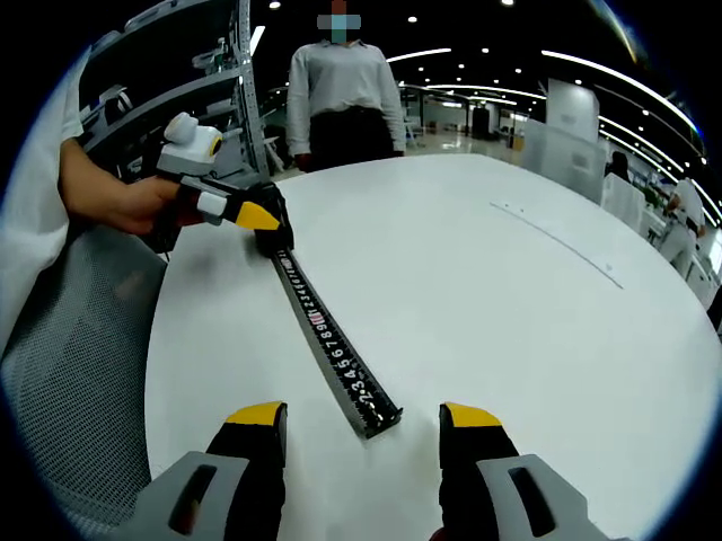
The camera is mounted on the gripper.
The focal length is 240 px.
How much distance lies between the surface at [470, 234] and the surface at [257, 255], point to point? Answer in a sentence. That's roughly 11.4 in.
The surface at [257, 255] — depth? Answer in a sentence. The surface at [257, 255] sits about 12.3 in away.
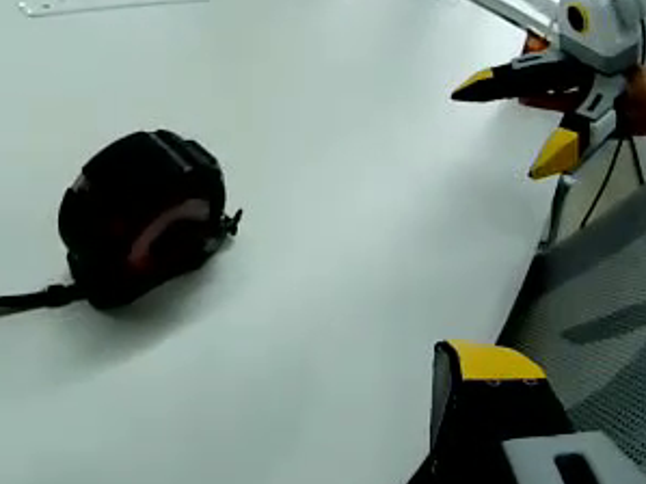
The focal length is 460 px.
How much distance lies between the surface at [24, 433] and the surface at [418, 182], point to point? Answer in a sentence. That's roughly 14.9 in.
The surface at [24, 433] — depth? Answer in a sentence. The surface at [24, 433] sits about 6.3 in away.
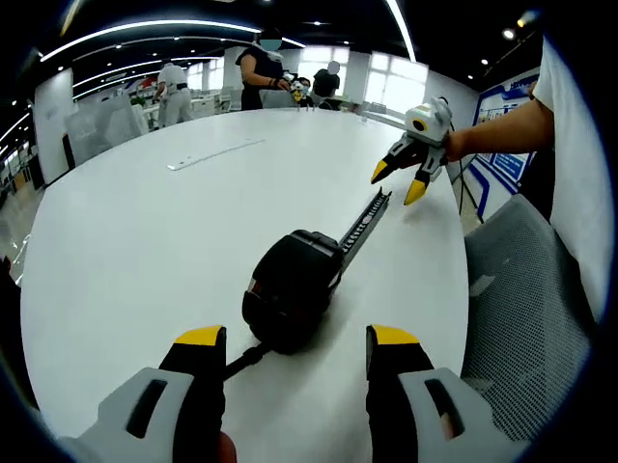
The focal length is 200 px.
How much distance lies between the surface at [361, 159] and the surface at [210, 83], point to point? Answer in a sentence. That's roughly 258.6 in.
The surface at [361, 159] — depth? Answer in a sentence. The surface at [361, 159] sits about 21.6 in away.
